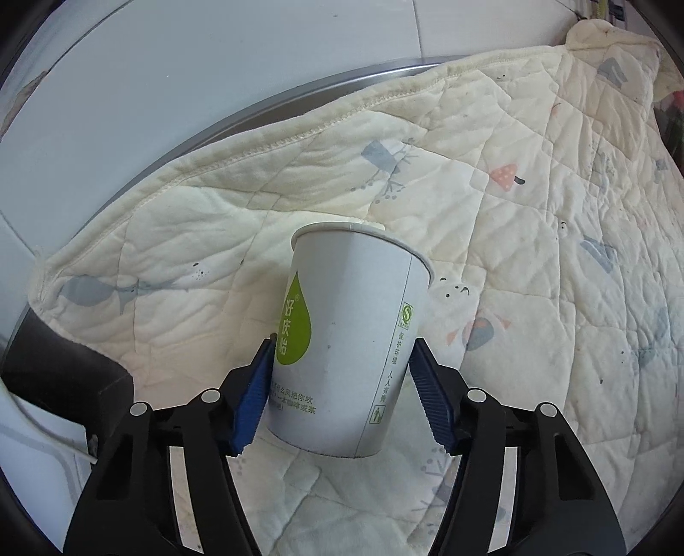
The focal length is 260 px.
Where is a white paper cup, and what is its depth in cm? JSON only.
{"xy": [357, 284], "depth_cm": 9.1}
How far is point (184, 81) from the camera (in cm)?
9.0
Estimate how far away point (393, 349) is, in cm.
9.4
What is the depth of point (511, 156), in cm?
16.9
